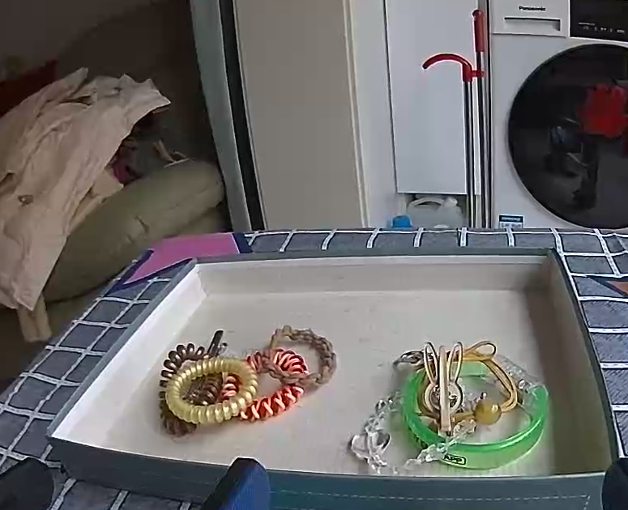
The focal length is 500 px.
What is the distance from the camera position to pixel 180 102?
4.319 ft

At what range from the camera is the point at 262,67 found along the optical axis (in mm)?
1062

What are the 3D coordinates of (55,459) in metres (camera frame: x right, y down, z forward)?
(-0.178, 0.121, 0.278)

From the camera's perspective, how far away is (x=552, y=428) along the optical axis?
222 millimetres

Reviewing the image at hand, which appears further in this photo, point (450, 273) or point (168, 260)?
point (168, 260)

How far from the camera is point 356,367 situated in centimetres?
30.0

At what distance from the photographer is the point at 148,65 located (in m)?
1.449

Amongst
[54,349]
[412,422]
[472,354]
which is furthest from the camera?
[54,349]

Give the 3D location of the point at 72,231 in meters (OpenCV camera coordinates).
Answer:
(-0.541, -0.069, 1.019)

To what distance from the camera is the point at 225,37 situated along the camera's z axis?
107.4 cm

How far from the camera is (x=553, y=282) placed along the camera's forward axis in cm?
32.1

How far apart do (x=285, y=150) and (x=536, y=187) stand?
0.640 meters

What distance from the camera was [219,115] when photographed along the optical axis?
3.827 ft

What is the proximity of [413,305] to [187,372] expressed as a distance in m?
0.166

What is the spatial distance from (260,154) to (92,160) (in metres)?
0.402

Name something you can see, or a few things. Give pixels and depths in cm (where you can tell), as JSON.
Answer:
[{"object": "shallow grey-blue tray", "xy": [367, 499], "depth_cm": 18.8}, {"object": "yellow coil", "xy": [209, 389], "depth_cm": 27.9}, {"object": "green bangle", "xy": [480, 430]}]

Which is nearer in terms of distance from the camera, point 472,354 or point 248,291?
point 472,354

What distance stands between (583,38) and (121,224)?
1.111 m
